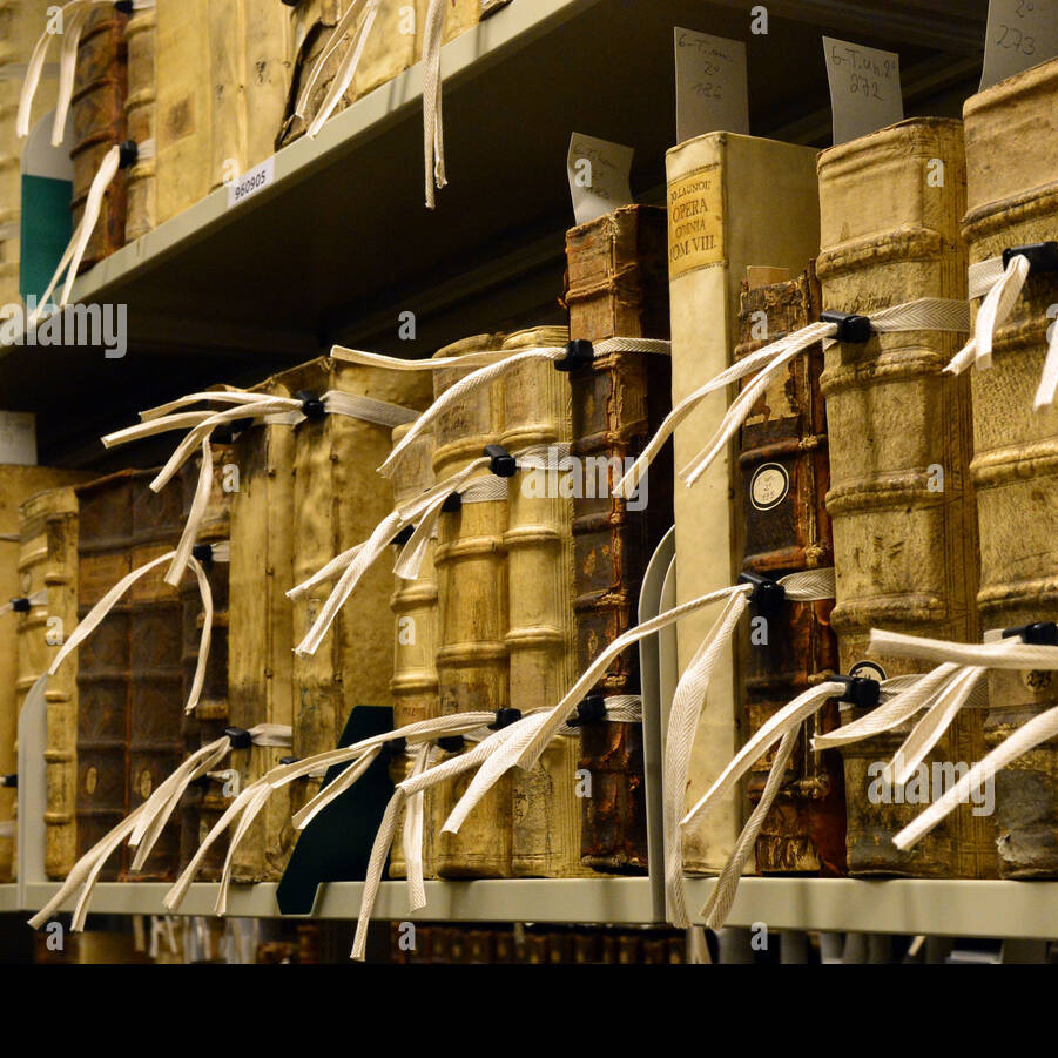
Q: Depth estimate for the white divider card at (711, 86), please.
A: ~147 centimeters
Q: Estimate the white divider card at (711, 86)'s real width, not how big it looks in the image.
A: ~5 centimeters
